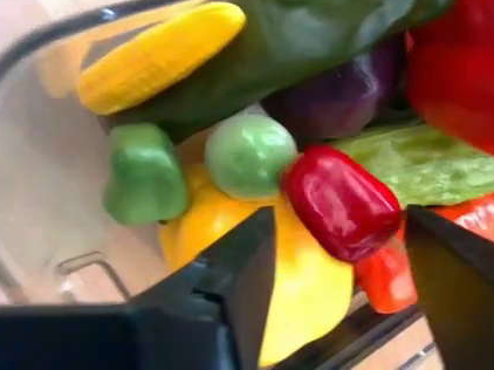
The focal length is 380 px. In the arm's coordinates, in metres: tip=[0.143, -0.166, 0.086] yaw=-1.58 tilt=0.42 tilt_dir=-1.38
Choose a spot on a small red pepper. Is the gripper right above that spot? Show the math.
Small red pepper: at (338, 201)
Going straight down, the gripper lands at: (335, 222)
Error right in the picture ≈ 0.002 m
Error up in the picture ≈ 0.006 m
Picture right, in the arm's axes = (cos(yaw), sin(yaw)) = (cos(-1.58), sin(-1.58)) = (-0.009, -1.000)
Picture up, in the arm's axes = (-sin(yaw), cos(yaw)) = (1.000, -0.009)
Move = error right × picture right + error up × picture up = 0.002 × (-0.009, -1.000) + 0.006 × (1.000, -0.009) = (0.006, -0.002) m
Target = tip + move = (0.143, -0.166) + (0.006, -0.002) = (0.149, -0.168) m
Distance to move = √(0.006² + (-0.002)²) = 0.006 m
Lined up (within 0.02 m)? 0.006 < 0.02, so yes
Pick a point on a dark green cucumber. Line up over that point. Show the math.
Dark green cucumber: at (294, 29)
Going straight down, the gripper lands at: (335, 222)
Error right in the picture ≈ -0.008 m
Error up in the picture ≈ 0.054 m
Picture right, in the arm's axes = (cos(yaw), sin(yaw)) = (cos(-1.58), sin(-1.58)) = (-0.009, -1.000)
Picture up, in the arm's axes = (-sin(yaw), cos(yaw)) = (1.000, -0.009)
Move = error right × picture right + error up × picture up = -0.008 × (-0.009, -1.000) + 0.054 × (1.000, -0.009) = (0.054, 0.008) m
Target = tip + move = (0.143, -0.166) + (0.054, 0.008) = (0.197, -0.158) m
Distance to move = √(0.054² + 0.008²) = 0.055 m
Lined up before the move (within 0.02 m)? 0.055 ≥ 0.02, so no
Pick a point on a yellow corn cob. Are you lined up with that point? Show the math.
Yellow corn cob: at (158, 54)
Going straight down, the gripper lands at: (335, 222)
Error right in the picture ≈ -0.042 m
Error up in the picture ≈ 0.048 m
Picture right, in the arm's axes = (cos(yaw), sin(yaw)) = (cos(-1.58), sin(-1.58)) = (-0.009, -1.000)
Picture up, in the arm's axes = (-sin(yaw), cos(yaw)) = (1.000, -0.009)
Move = error right × picture right + error up × picture up = -0.042 × (-0.009, -1.000) + 0.048 × (1.000, -0.009) = (0.048, 0.042) m
Target = tip + move = (0.143, -0.166) + (0.048, 0.042) = (0.191, -0.124) m
Distance to move = √(0.048² + 0.042²) = 0.064 m
Lined up (within 0.02 m)? 0.064 ≥ 0.02, so no
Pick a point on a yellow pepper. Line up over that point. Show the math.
Yellow pepper: at (304, 276)
Going straight down, the gripper lands at: (335, 222)
Error right in the picture ≈ 0.000 m
Error up in the picture ≈ -0.031 m
Picture right, in the arm's axes = (cos(yaw), sin(yaw)) = (cos(-1.58), sin(-1.58)) = (-0.009, -1.000)
Picture up, in the arm's axes = (-sin(yaw), cos(yaw)) = (1.000, -0.009)
Move = error right × picture right + error up × picture up = 0.000 × (-0.009, -1.000) + (-0.031) × (1.000, -0.009) = (-0.031, 0.000) m
Target = tip + move = (0.143, -0.166) + (-0.031, 0.000) = (0.112, -0.166) m
Distance to move = √((-0.031)² + 0.000²) = 0.031 m
Lined up before the move (within 0.02 m)? 0.031 ≥ 0.02, so no
